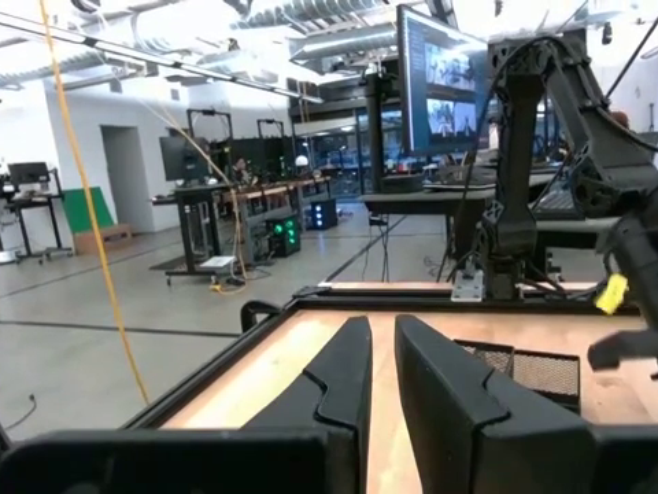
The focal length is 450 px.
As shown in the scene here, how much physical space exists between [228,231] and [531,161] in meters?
4.431

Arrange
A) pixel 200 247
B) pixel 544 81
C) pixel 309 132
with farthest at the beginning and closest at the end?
1. pixel 309 132
2. pixel 200 247
3. pixel 544 81

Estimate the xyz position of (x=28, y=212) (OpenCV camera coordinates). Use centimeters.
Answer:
(-396.6, -46.1, 587.8)

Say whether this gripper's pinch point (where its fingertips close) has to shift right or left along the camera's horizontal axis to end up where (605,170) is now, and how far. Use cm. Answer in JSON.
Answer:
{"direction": "right", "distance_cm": 25.7}

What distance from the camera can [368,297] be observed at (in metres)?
0.820

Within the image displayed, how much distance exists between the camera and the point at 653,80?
4.615 metres

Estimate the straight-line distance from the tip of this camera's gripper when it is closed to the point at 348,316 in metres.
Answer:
0.648

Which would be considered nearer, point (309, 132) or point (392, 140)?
point (392, 140)

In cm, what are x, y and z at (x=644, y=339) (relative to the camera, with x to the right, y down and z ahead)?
(24.6, 7.2, 33.8)

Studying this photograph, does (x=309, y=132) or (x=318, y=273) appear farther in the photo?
(x=309, y=132)

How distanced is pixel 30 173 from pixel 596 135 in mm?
6484

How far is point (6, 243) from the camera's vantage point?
582.3 centimetres

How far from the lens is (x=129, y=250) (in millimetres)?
5964

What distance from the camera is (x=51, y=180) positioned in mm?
5753

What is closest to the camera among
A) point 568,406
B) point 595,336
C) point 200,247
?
point 568,406

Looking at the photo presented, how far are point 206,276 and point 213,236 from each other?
0.419 meters

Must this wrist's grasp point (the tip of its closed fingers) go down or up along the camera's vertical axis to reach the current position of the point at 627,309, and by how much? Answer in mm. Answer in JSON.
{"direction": "down", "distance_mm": 72}

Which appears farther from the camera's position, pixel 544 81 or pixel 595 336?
pixel 595 336

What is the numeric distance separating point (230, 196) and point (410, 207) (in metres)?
3.433

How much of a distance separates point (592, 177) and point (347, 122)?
5369mm

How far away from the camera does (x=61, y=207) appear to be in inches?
233.63

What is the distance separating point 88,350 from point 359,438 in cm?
335.4

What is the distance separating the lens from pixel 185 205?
4.233m

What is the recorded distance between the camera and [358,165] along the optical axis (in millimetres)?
5623

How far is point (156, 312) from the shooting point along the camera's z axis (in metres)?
3.599

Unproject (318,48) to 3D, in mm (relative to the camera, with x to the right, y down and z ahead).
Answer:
(-120, -2338, 5251)

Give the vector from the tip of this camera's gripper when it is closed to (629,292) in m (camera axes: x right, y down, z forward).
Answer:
(0.270, 0.023, 0.298)
